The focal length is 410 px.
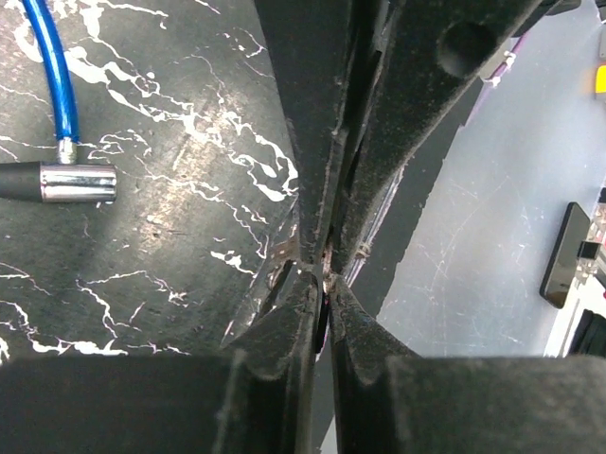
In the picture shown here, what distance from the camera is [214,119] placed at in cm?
31.5

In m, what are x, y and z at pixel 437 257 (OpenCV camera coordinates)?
(0.157, 0.036, 0.465)

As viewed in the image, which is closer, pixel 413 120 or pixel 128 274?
pixel 413 120

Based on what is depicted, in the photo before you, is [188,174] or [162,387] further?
[188,174]

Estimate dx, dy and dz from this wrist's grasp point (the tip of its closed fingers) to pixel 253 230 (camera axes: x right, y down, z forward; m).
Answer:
(-0.048, -0.016, 0.192)

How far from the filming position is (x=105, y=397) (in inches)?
1.28

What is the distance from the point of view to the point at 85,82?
0.27m

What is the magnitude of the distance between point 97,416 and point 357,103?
0.226 ft

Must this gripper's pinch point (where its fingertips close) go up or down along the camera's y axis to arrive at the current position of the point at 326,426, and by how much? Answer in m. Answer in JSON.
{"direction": "down", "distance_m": 0.179}

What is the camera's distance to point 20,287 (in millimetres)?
261

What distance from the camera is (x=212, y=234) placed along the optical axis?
1.060 ft

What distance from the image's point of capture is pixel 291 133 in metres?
0.09

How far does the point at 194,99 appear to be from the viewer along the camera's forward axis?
30.5 cm

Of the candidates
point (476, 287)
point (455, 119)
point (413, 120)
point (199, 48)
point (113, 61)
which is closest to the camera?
point (413, 120)

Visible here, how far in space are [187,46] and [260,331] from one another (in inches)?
10.58

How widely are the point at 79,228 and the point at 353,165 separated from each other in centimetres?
24.1

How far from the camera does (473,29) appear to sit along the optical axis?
0.190ft

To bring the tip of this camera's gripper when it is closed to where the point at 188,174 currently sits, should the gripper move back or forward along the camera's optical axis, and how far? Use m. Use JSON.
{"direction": "forward", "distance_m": 0.160}

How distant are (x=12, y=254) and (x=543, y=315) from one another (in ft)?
2.20

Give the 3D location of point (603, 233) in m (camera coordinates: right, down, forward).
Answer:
(0.519, 0.011, 0.668)

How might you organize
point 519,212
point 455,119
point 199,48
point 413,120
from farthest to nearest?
1. point 519,212
2. point 455,119
3. point 199,48
4. point 413,120

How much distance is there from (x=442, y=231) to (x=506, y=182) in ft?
0.45

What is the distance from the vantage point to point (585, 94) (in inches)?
24.19

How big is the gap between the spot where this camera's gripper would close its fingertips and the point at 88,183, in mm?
180

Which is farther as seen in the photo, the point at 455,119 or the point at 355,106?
the point at 455,119

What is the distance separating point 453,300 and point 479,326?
0.07 m

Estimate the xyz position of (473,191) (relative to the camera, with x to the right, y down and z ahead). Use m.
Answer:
(0.210, -0.043, 0.489)
